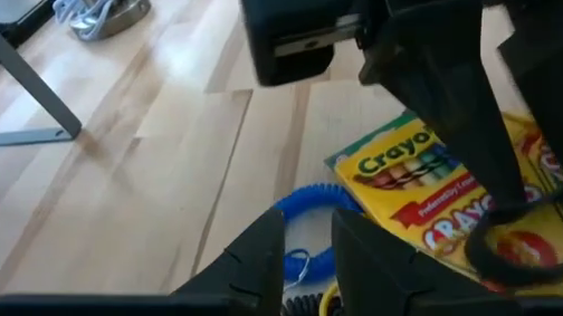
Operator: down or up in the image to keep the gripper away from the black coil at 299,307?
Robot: up
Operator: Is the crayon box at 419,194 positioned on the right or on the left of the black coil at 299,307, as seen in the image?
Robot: right
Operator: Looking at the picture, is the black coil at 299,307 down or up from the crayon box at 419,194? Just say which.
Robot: down
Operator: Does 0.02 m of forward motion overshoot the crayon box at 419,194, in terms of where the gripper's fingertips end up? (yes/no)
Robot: No
